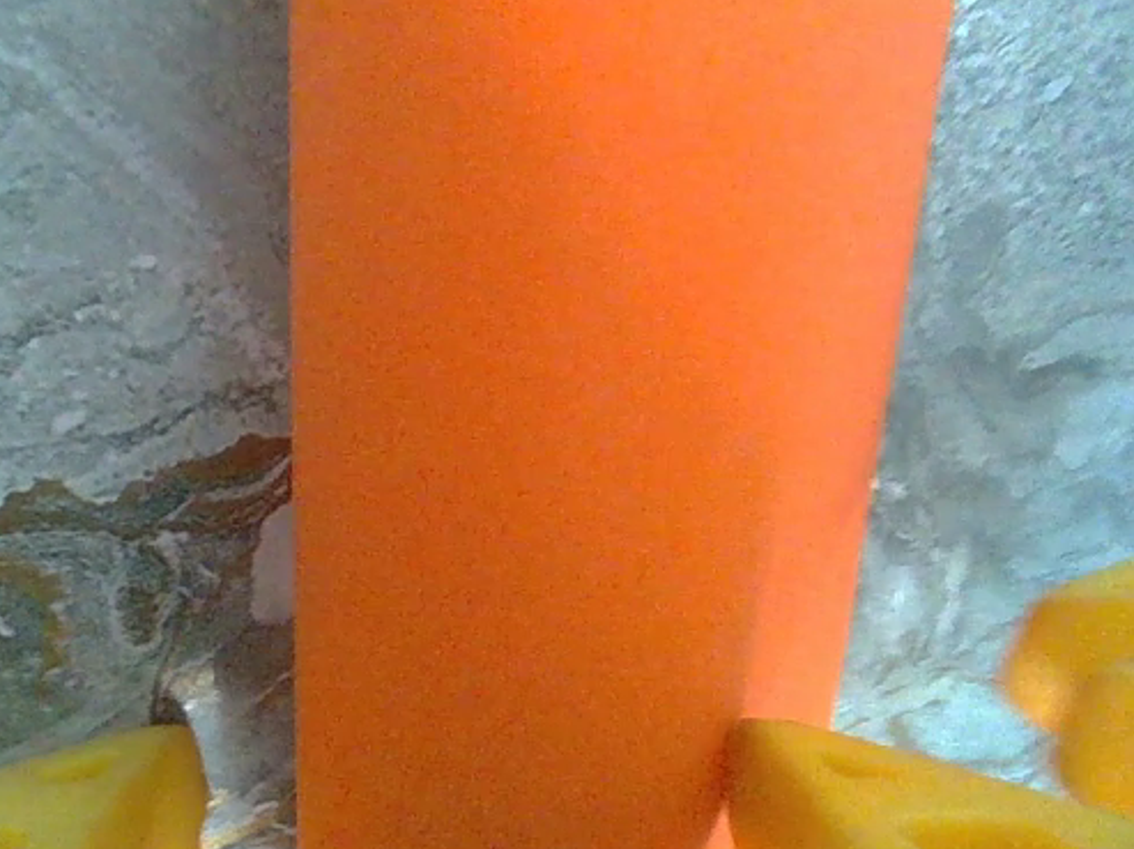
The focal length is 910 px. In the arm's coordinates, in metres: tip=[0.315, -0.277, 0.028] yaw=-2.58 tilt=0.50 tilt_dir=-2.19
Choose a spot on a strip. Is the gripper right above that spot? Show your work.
Strip: at (619, 341)
Where the gripper would land: (458, 773)
Offset right in the picture ≈ 0.008 m
Offset up in the picture ≈ 0.047 m
Picture right, in the arm's axes = (cos(yaw), sin(yaw)) = (cos(-2.58), sin(-2.58)) = (-0.846, -0.533)
Picture up, in the arm's axes = (-sin(yaw), cos(yaw)) = (0.533, -0.846)
Move = offset right · picture right + offset up · picture up = 0.008 · (-0.846, -0.533) + 0.047 · (0.533, -0.846) = (0.018, -0.044) m
Goal = tip + move = (0.315, -0.277) + (0.018, -0.044) = (0.333, -0.321) m
Distance to move = √(0.018² + (-0.044)²) = 0.048 m
Lined up (within 0.02 m)? 0.048 ≥ 0.02, so no
